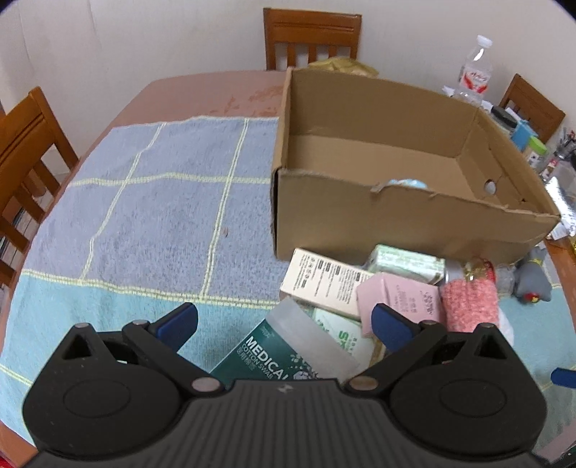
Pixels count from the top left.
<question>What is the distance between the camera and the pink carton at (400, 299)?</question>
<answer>7 inches</answer>
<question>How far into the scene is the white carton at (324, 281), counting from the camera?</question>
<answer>8 inches</answer>
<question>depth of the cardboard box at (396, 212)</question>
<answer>7 inches</answer>
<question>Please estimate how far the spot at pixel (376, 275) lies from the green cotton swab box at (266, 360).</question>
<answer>4 inches</answer>
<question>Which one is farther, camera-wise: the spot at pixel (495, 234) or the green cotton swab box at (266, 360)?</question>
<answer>the spot at pixel (495, 234)</answer>
